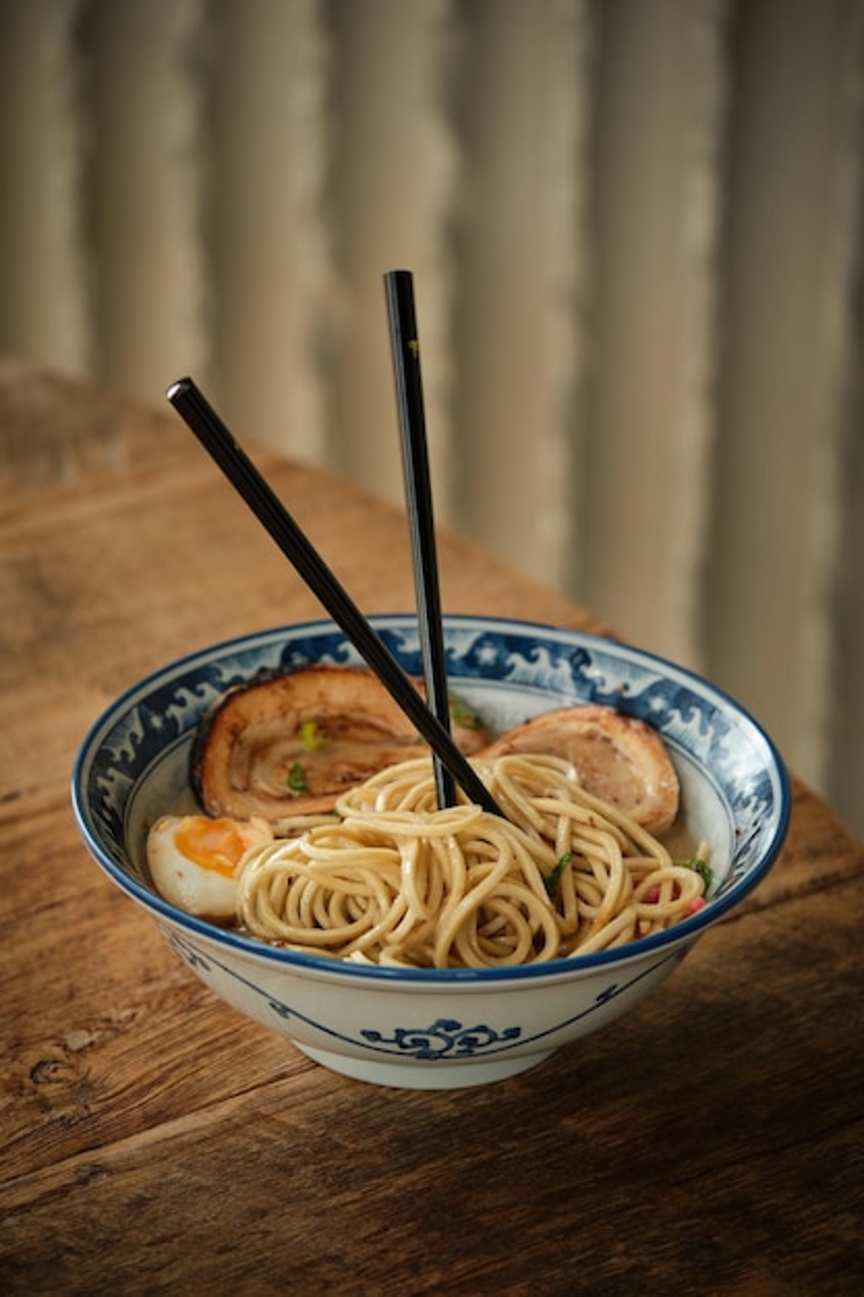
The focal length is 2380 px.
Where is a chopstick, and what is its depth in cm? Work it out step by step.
Position in the image: (421, 502)
Edge pixels: (396, 270), (446, 804)
Apparent span = sqrt((446 - 396)**2 + (804 - 270)**2) = 536 px
Real span ~ 15.5 cm
Depth = focal length * real span / apparent span = 2380 * 15.5 / 536 = 68.8 cm
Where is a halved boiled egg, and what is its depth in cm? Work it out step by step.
Position in the image: (202, 860)
Edge pixels: (156, 885), (268, 825)
Apparent span = sqrt((268 - 156)**2 + (885 - 825)**2) = 127 px
Real span ~ 3.7 cm
Depth = focal length * real span / apparent span = 2380 * 3.7 / 127 = 69.3 cm
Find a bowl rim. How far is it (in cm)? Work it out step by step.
Position in the image: (425, 972)
Edge pixels: (71, 798), (786, 829)
Apparent span = sqrt((786 - 71)**2 + (829 - 798)**2) = 716 px
Real span ~ 18.7 cm
Depth = focal length * real span / apparent span = 2380 * 18.7 / 716 = 62.2 cm
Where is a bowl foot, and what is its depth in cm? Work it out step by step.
Position in the image: (421, 1070)
Edge pixels: (295, 1047), (548, 1057)
Apparent span = sqrt((548 - 295)**2 + (1057 - 1047)**2) = 253 px
Real span ~ 7.2 cm
Depth = focal length * real span / apparent span = 2380 * 7.2 / 253 = 67.7 cm
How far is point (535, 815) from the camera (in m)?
0.715
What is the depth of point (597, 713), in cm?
75.8
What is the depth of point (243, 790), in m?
0.750
